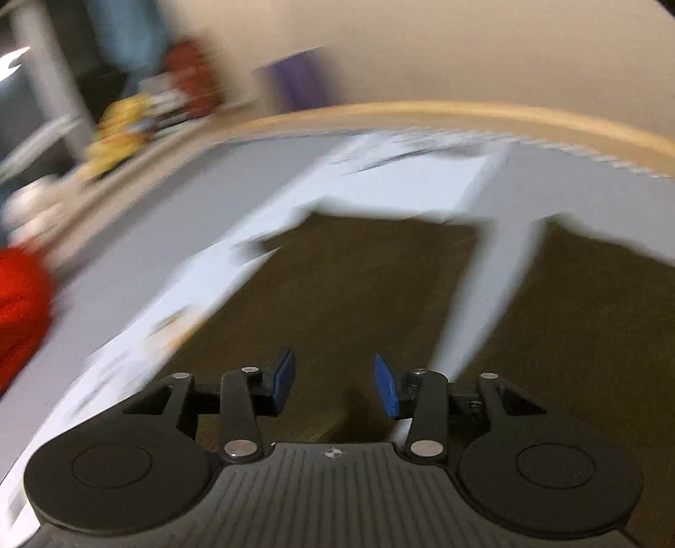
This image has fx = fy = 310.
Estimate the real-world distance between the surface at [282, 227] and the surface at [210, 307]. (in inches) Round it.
7
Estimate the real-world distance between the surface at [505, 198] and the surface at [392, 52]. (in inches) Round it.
31
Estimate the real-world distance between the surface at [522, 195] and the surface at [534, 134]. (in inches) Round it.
6
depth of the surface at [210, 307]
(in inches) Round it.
15
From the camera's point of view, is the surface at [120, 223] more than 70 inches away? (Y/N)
N
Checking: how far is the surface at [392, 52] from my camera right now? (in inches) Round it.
32
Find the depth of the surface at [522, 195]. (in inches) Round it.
14
